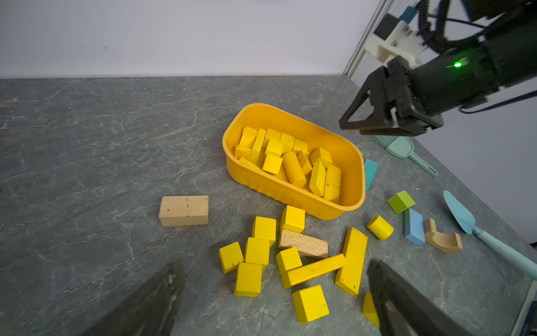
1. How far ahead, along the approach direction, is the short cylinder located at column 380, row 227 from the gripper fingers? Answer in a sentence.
In the gripper's forward direction, the gap from the tips to the short cylinder located at column 380, row 227 measures 17.6 centimeters.
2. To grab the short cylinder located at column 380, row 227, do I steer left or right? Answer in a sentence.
The side of the gripper that the short cylinder located at column 380, row 227 is on is the right.
